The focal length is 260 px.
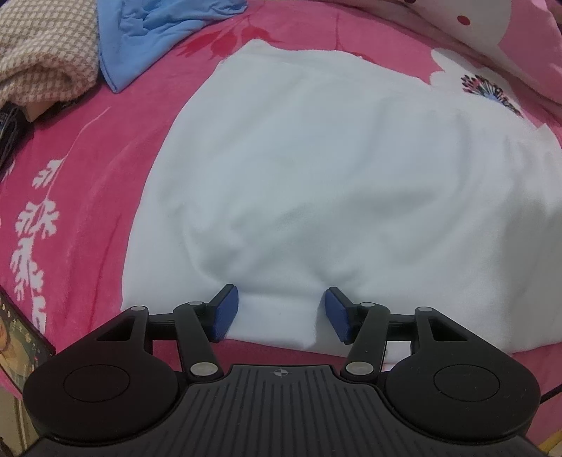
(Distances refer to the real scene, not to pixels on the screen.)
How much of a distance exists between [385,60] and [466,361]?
13.71 inches

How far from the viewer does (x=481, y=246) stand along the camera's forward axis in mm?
151

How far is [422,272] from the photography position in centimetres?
14.9

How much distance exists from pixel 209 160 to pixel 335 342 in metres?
0.145

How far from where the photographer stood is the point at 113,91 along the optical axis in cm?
23.0

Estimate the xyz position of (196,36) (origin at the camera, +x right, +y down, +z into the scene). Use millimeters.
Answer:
(-125, -288, 286)

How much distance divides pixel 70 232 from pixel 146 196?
85mm

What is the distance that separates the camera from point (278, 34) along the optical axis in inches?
11.17

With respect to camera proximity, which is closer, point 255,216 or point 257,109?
point 255,216

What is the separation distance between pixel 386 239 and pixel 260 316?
9.0 centimetres

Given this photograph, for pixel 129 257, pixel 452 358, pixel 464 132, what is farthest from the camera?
pixel 464 132

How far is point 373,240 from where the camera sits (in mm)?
155

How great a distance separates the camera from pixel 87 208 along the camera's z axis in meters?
0.171

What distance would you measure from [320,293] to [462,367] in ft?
0.323

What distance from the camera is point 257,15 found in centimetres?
31.0

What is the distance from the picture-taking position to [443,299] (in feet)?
0.458

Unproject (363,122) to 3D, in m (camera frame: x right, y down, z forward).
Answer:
(0.065, -0.089, 0.189)

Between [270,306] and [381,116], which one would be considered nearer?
[270,306]

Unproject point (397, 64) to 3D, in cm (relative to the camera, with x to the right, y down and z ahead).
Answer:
(15.2, -22.3, 26.8)

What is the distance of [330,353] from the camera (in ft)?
0.466

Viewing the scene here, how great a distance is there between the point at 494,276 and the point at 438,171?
0.091 m

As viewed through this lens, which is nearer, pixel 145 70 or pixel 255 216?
pixel 255 216

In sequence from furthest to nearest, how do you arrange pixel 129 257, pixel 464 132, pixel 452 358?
pixel 464 132 → pixel 129 257 → pixel 452 358
